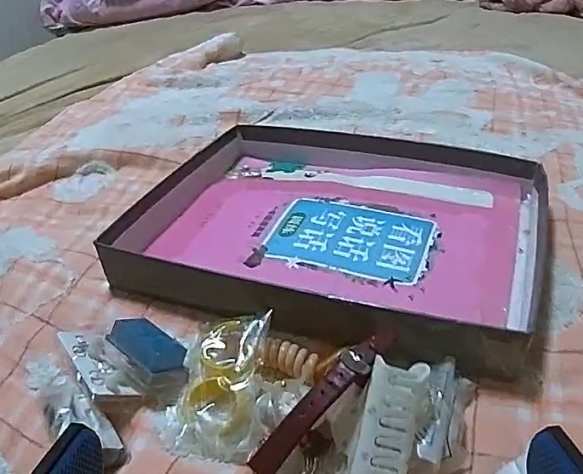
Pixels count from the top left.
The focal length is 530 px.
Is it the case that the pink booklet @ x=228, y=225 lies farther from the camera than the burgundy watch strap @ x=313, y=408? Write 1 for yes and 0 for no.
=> 1
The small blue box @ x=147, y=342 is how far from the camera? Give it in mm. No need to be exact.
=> The distance between the lens and the small blue box @ x=147, y=342 is 304 mm.
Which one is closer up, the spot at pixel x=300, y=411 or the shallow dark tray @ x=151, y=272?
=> Between the spot at pixel x=300, y=411 and the shallow dark tray @ x=151, y=272, the one closer to the camera is the spot at pixel x=300, y=411.
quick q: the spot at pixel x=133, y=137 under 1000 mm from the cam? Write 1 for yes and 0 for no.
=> 1
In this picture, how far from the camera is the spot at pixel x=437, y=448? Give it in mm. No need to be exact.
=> The camera sees the spot at pixel x=437, y=448 at a depth of 237 mm.
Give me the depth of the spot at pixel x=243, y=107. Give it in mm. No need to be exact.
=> The estimated depth of the spot at pixel x=243, y=107 from the camera is 691 mm.
